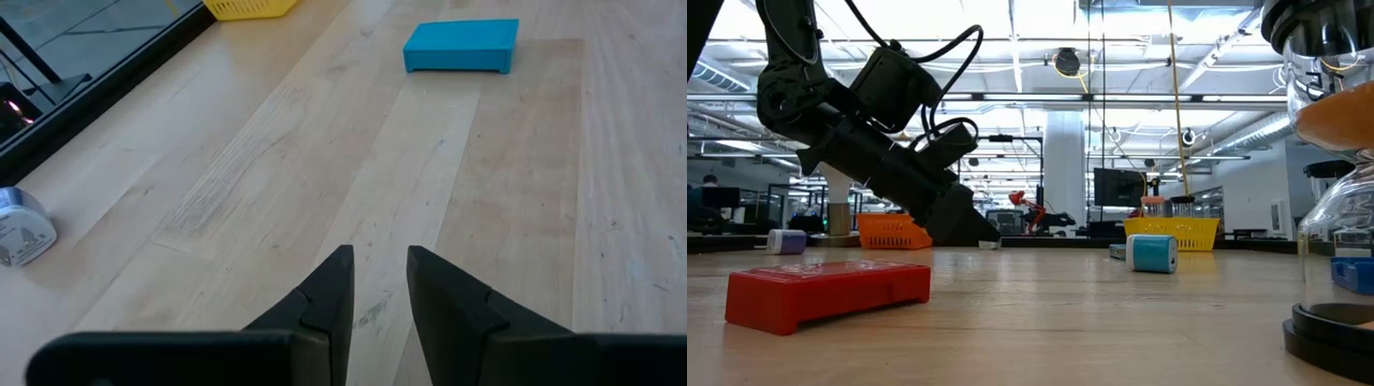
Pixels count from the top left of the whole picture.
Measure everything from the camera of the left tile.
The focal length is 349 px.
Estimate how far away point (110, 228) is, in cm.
19.2
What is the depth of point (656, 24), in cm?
19.3
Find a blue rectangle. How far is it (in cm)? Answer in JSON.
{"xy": [462, 47], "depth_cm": 19.8}
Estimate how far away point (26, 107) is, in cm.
178.2
